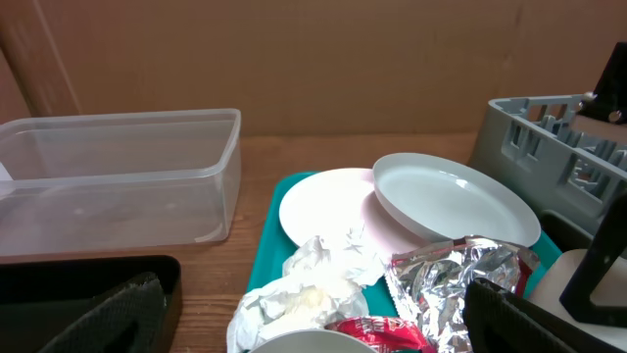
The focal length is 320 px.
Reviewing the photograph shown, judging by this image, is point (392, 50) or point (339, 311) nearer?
point (339, 311)

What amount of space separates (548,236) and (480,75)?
1.090 feet

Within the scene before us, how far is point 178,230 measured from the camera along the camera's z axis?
0.348m

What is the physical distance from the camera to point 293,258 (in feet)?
0.881

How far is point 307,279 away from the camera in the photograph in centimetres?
24.9

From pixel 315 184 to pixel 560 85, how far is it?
51.0cm

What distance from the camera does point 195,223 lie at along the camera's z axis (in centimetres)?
34.4

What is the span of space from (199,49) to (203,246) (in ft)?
1.228

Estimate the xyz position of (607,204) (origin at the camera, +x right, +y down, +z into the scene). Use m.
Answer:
(0.272, 0.025, 0.293)

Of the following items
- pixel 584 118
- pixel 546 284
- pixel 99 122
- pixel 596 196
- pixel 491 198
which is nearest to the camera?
pixel 584 118

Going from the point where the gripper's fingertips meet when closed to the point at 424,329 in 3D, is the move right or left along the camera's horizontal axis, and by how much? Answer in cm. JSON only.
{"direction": "right", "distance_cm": 8.7}

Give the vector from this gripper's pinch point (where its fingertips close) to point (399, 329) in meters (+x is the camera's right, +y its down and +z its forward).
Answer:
(0.064, 0.080, 0.142)

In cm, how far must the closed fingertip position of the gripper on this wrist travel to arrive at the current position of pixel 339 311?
16.6

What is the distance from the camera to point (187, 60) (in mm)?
572

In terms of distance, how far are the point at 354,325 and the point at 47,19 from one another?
70.3cm

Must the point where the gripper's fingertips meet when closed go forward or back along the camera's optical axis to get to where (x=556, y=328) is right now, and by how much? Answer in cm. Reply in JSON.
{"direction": "back", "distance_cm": 3.1}

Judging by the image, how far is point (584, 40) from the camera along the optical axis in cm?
54.1

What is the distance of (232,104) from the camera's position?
60.8 centimetres

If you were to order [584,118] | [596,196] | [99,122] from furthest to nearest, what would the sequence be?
1. [99,122]
2. [596,196]
3. [584,118]

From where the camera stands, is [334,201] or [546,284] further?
[334,201]

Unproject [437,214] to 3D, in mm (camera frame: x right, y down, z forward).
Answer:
(146, 44, 380)

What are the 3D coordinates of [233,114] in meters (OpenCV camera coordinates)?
(-0.112, -0.087, 0.437)

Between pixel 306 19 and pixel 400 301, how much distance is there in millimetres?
461

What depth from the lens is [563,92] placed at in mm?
586

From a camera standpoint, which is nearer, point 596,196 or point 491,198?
point 596,196

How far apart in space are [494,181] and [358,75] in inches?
11.64

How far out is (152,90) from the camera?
1.982ft
